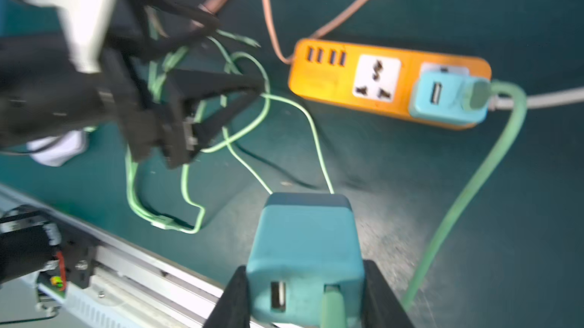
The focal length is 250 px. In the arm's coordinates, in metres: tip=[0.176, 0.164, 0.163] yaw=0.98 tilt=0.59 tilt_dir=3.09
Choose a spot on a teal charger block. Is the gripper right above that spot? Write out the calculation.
Teal charger block: pixel (303, 239)
Where the gripper would land: (299, 283)
Offset right in the picture ≈ 0.002 m
Offset up in the picture ≈ 0.016 m
Picture right, in the arm's axes = (cos(yaw), sin(yaw)) = (cos(0.98), sin(0.98)) = (0.557, 0.830)
Picture up, in the arm's axes = (-sin(yaw), cos(yaw)) = (-0.830, 0.557)
Move = offset right · picture right + offset up · picture up = 0.002 · (0.557, 0.830) + 0.016 · (-0.830, 0.557) = (-0.012, 0.011) m
Target = tip + move = (0.176, 0.164) + (-0.012, 0.011) = (0.164, 0.175) m
Length of the move = √((-0.012)² + 0.011²) = 0.016 m
Lined up (within 0.02 m)? 0.016 < 0.02, so yes
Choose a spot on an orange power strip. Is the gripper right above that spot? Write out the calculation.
Orange power strip: pixel (327, 74)
Where the gripper would land: (299, 283)
Offset right in the picture ≈ -0.021 m (measured parallel to the ground, though from here the point appears right of the landing spot)
Offset up in the picture ≈ 0.111 m
Picture right, in the arm's axes = (cos(yaw), sin(yaw)) = (cos(0.98), sin(0.98)) = (0.557, 0.830)
Picture up, in the arm's axes = (-sin(yaw), cos(yaw)) = (-0.830, 0.557)
Move = offset right · picture right + offset up · picture up = -0.021 · (0.557, 0.830) + 0.111 · (-0.830, 0.557) = (-0.104, 0.044) m
Target = tip + move = (0.176, 0.164) + (-0.104, 0.044) = (0.072, 0.208) m
Length of the move = √((-0.104)² + 0.044²) = 0.113 m
Lined up (within 0.02 m)? 0.113 ≥ 0.02, so no
